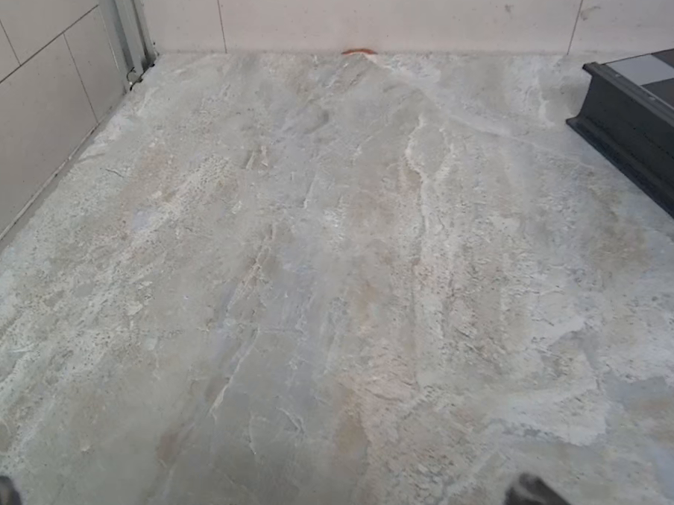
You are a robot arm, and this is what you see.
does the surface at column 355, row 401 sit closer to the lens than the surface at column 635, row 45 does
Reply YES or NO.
YES.

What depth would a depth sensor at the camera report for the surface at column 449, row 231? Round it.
29 cm.

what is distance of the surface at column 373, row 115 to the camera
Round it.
37 cm.

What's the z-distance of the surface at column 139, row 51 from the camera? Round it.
48 cm.

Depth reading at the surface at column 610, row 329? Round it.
25 cm.

